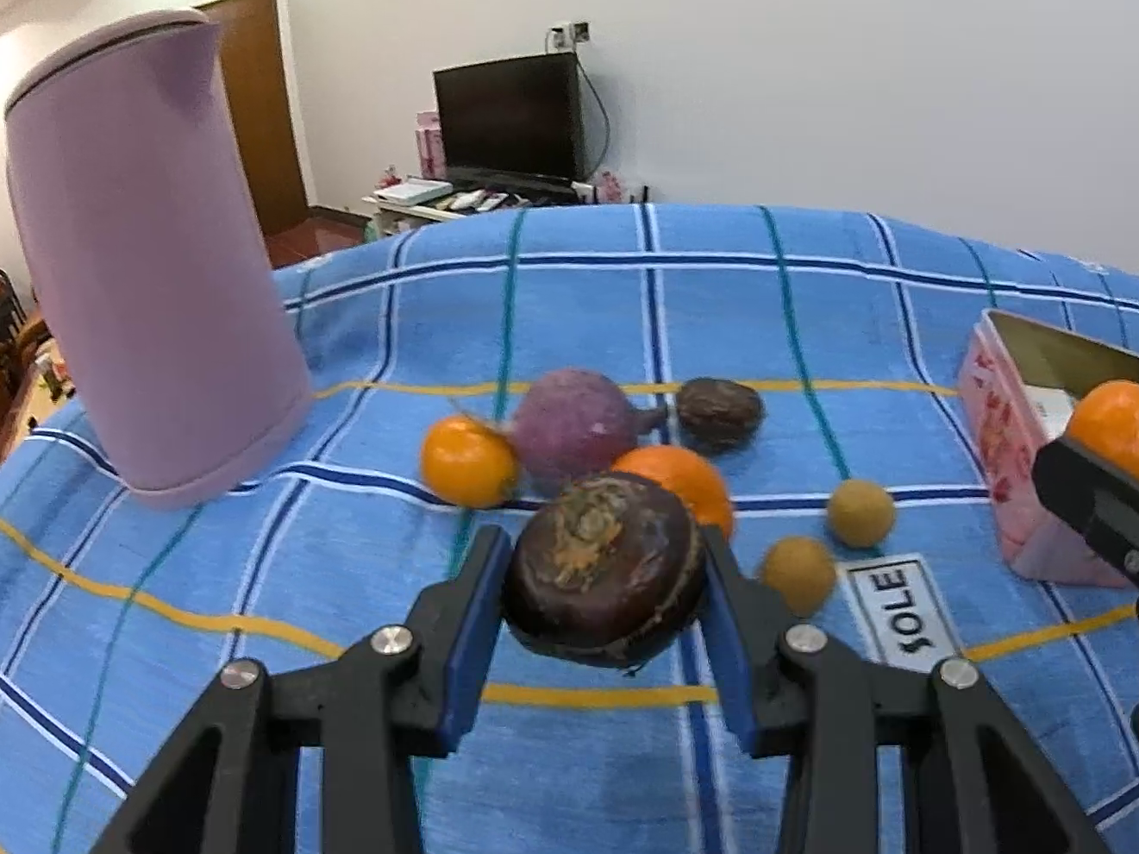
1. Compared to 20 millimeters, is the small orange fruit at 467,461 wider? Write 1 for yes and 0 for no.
1
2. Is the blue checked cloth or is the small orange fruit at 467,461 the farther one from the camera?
The small orange fruit
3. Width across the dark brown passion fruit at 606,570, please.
39 millimeters
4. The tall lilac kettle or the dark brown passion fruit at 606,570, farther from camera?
The tall lilac kettle
